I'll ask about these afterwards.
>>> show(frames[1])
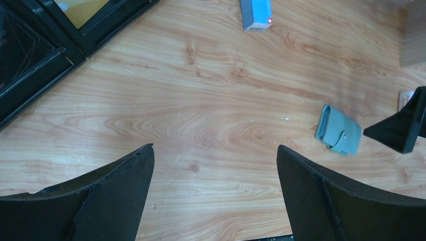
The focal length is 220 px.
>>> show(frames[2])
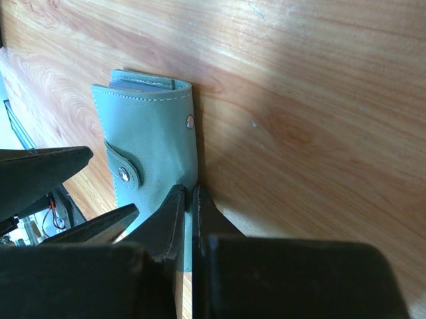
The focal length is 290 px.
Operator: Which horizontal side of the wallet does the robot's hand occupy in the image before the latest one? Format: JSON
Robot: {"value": "left"}
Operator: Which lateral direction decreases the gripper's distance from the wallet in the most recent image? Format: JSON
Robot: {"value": "left"}
